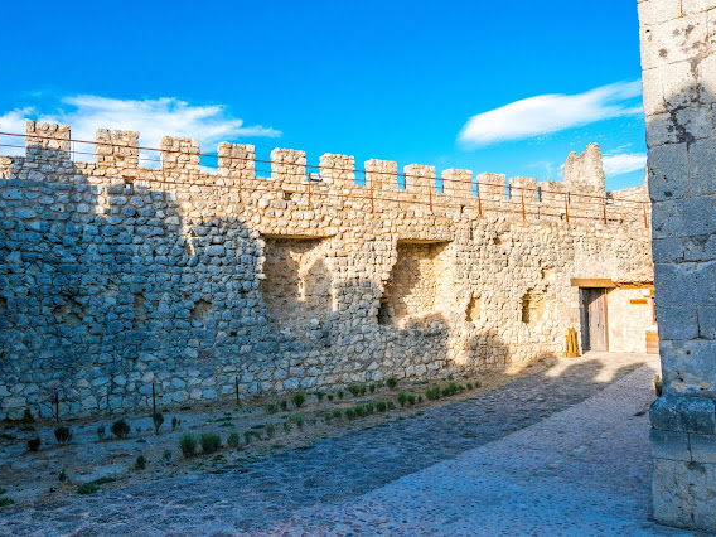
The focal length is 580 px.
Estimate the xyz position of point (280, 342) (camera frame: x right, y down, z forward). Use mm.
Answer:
(-1604, 1528, 11931)

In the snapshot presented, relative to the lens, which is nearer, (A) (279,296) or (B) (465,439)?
(B) (465,439)

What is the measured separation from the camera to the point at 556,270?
652 inches

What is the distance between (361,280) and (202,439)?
20.3 ft

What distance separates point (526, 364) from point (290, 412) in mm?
7624

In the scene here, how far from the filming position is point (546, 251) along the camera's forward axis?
16431 mm

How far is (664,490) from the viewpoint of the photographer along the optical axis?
4558 mm

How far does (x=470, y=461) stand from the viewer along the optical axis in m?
6.74

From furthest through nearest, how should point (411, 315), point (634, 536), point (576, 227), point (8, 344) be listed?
point (576, 227), point (411, 315), point (8, 344), point (634, 536)

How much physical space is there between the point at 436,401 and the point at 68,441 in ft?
20.9

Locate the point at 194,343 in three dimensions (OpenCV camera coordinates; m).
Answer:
(-3.14, 1.44, 11.09)

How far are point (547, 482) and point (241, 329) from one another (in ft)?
23.5

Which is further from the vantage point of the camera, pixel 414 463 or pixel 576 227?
pixel 576 227

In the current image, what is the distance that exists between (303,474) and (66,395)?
18.3ft

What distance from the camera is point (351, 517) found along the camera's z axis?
506 centimetres

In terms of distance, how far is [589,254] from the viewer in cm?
1737

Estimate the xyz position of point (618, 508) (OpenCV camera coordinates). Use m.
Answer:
(2.27, 2.09, 4.99)

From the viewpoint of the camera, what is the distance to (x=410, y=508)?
206 inches

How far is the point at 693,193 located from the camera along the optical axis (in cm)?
466

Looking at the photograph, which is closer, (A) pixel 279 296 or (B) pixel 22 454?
(B) pixel 22 454

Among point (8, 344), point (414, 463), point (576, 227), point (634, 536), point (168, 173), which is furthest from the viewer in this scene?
point (576, 227)

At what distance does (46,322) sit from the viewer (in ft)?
32.8

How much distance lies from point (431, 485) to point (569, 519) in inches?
59.1
